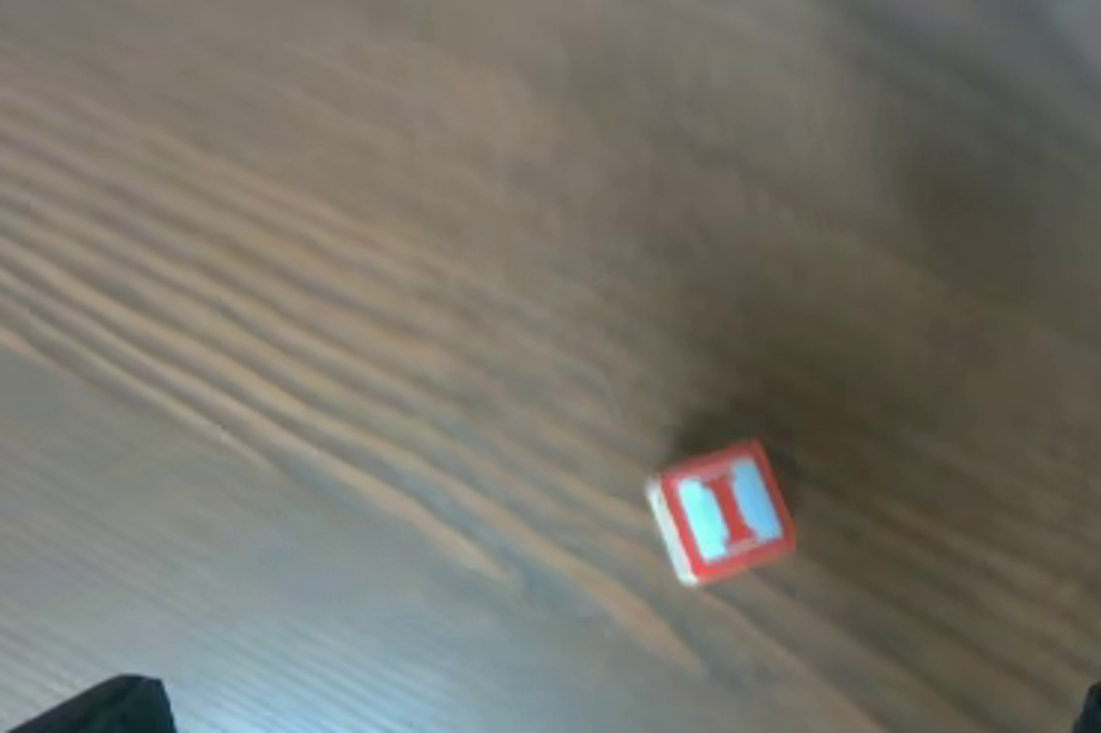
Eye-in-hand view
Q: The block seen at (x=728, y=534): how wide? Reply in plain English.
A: I'd put it at 33 mm.
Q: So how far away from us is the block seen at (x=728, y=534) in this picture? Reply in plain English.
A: Its depth is about 253 mm.
